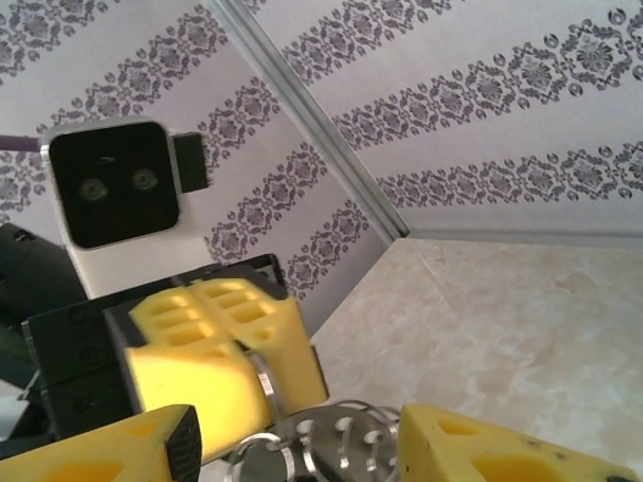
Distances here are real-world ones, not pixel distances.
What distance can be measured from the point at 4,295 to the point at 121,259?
9.0cm

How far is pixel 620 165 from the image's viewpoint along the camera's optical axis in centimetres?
51.2

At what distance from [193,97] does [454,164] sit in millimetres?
405

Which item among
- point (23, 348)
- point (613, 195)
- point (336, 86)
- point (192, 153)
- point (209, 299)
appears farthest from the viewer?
point (336, 86)

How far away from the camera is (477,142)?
0.628 metres

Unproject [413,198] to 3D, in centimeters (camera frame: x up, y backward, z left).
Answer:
(7.2, -82.0, -15.3)

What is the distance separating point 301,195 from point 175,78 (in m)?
0.278

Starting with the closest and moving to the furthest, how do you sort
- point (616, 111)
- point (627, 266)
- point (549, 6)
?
1. point (549, 6)
2. point (616, 111)
3. point (627, 266)

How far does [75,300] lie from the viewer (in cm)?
22.6

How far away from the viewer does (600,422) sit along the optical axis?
40.3 centimetres

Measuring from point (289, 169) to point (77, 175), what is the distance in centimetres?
67.0

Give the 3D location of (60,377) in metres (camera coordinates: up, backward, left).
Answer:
(-0.046, -0.156, 0.088)

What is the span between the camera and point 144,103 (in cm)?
70.1

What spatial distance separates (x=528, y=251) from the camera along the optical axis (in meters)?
0.623

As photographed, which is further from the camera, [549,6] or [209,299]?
[549,6]

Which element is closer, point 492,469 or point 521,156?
point 492,469

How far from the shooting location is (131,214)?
173 millimetres

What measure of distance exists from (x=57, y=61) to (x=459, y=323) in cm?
64.0

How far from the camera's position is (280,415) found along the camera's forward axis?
11.1cm

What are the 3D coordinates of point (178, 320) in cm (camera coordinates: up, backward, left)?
(-2.4, -14.0, 4.2)

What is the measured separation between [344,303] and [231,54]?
0.447 metres

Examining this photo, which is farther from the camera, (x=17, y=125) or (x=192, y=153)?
(x=17, y=125)

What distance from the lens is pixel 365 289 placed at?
2.640 ft
